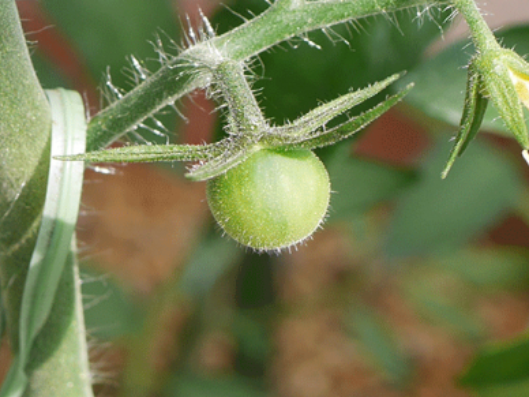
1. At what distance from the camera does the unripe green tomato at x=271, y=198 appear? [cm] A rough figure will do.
15 centimeters
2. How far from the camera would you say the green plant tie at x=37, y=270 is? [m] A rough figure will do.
0.16 meters
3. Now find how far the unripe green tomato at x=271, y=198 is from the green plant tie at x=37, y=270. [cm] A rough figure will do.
3 centimeters
